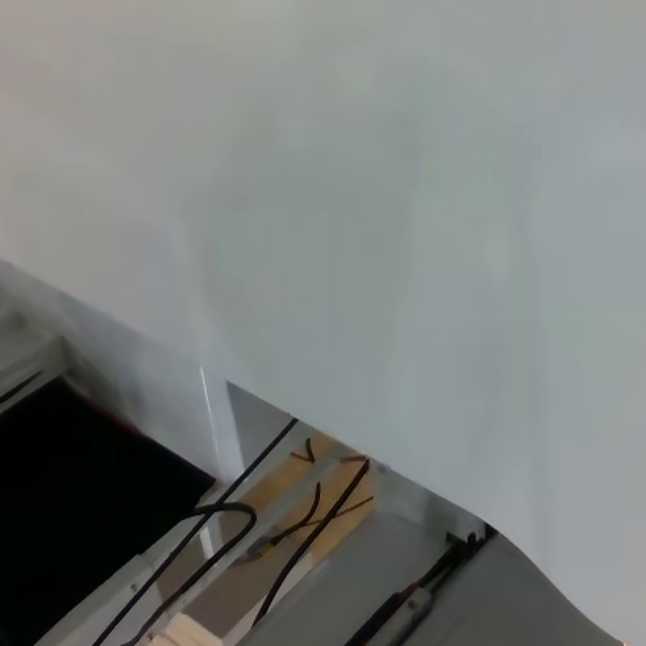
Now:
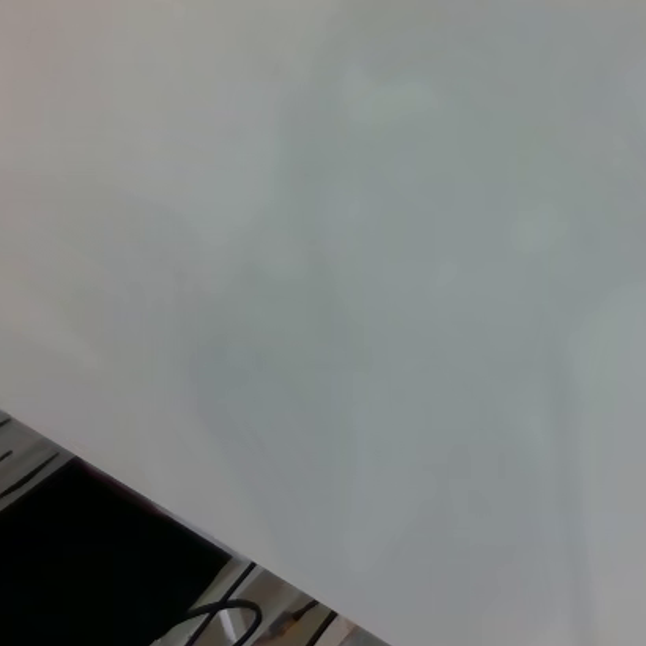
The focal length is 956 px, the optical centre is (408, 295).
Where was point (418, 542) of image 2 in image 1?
[470, 370]
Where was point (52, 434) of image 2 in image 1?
[85, 294]
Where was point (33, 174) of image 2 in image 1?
[102, 5]
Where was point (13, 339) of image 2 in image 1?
[55, 193]
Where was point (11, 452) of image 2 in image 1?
out of view
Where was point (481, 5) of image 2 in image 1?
out of view
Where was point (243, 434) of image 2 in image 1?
[297, 273]
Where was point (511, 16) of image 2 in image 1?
out of view
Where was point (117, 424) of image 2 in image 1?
[160, 277]
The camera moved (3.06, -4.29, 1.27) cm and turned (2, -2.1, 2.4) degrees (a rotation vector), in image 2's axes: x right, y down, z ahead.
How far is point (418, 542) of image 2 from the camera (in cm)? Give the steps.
Match in image 1: (470, 370)
Lens distortion: small
Without the rotation = (470, 370) rotated by (-2, 2.1, -2.4) degrees = (509, 401)
Shift in y = 401 - 542 = -141 px
Pixels from centre = 401 - 295 = 106 px
Depth = (focal length * move down - pixels from centre * move ahead) / shift = (956 * (-4.29) - 106 * 1.27) / (-141) = (-4101.24 - 134.62) / (-141) = -4235.86 / (-141) = 30.0 cm
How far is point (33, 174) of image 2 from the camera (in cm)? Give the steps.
Match in image 1: (102, 5)
Lens distortion: small
Without the rotation = (102, 5) rotated by (-2, 2.1, -2.4) degrees = (132, 56)
Shift in y = 56 - 174 = -118 px
Pixels from centre = 56 - 295 = -239 px
Depth = (focal length * move down - pixels from centre * move ahead) / shift = (956 * (-4.29) - (-239) * 1.27) / (-118) = (-4101.24 - (-303.53)) / (-118) = -3797.71 / (-118) = 32.2 cm
